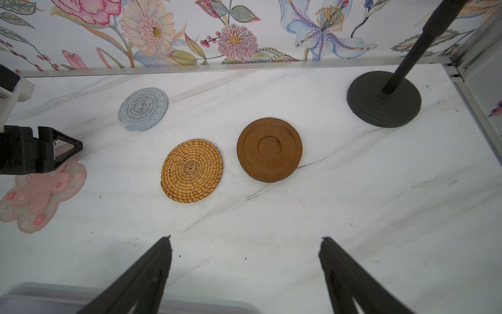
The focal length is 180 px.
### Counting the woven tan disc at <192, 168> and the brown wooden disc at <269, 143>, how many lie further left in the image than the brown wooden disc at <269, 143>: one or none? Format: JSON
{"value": "one"}

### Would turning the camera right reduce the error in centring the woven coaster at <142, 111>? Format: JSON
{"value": "no"}

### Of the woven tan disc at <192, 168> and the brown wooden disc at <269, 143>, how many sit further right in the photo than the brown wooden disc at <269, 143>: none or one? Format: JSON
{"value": "none"}

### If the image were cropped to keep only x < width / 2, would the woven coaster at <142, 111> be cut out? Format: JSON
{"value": "no"}

